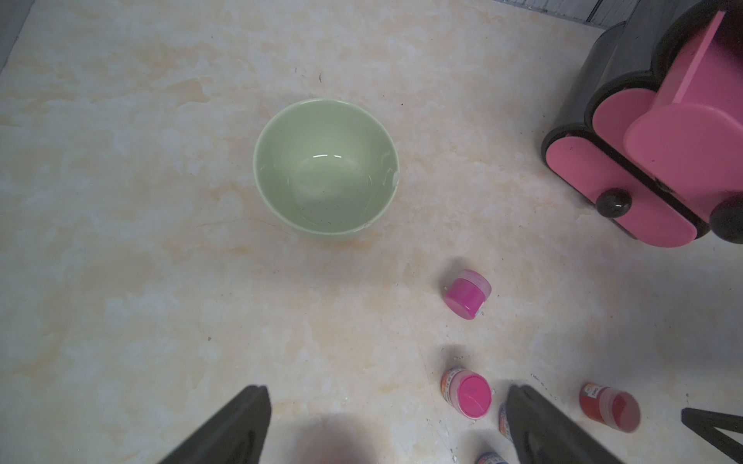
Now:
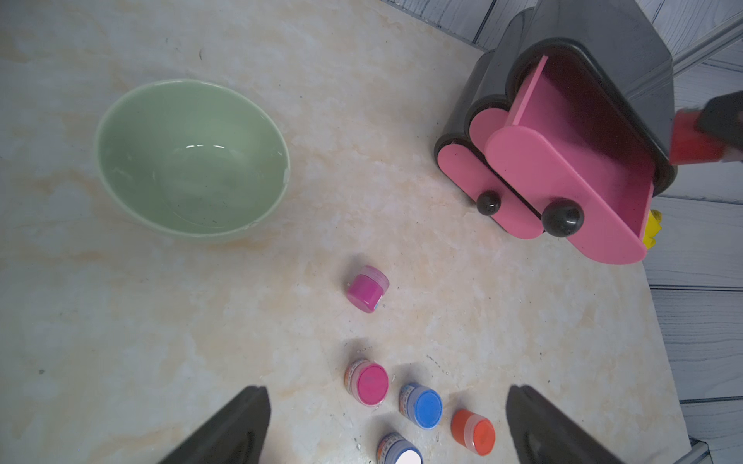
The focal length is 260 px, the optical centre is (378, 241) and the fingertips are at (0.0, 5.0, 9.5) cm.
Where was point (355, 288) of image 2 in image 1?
[455, 292]
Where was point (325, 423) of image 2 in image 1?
[421, 426]
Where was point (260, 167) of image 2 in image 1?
[369, 172]
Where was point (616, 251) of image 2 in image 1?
out of view
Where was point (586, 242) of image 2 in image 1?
out of view
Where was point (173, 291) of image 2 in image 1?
[296, 283]
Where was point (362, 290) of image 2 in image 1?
[462, 295]
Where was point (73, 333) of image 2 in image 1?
[229, 311]
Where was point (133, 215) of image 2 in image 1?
[277, 215]
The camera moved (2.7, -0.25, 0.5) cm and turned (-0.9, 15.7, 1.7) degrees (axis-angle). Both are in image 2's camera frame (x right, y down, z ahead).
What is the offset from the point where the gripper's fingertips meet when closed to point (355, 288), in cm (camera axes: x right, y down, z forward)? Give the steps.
In image 1: (455, 292)
Lens distortion: small
Without the rotation = (455, 292) rotated by (0.9, -15.7, -1.7) degrees = (383, 285)
Disparity in x = 383 - 355 = 28 px
Pixels from centre = 383 - 378 = 5 px
Depth = (focal length · move right - pixels from centre · move ahead) / disparity = (260 · 2.7 - 5 · 0.5) / 28 = (702 - 2.5) / 28 = 699.5 / 28 = 25.0 cm
Right of the camera ≈ -2.2 cm
Down from the camera ≈ 4.2 cm
From the fingertips = (right, down, depth) - fingertips = (-2.2, 4.2, 25.0) - (0.0, 5.0, 9.5) = (-2.2, -0.8, 15.5) cm
If I closed now, would that point be between the fingertips? no
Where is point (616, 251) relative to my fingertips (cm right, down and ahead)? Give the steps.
In image 1: out of view, so can't triangulate
Depth by eye ≈ 23.3 cm
Right of the camera ≈ 21.4 cm
Down from the camera ≈ 0.7 cm
From the fingertips = (right, down, depth) - fingertips = (21.4, 0.7, 23.3) - (0.0, 5.0, 9.5) = (21.4, -4.3, 13.8) cm
If I closed now, would that point be between the fingertips? no
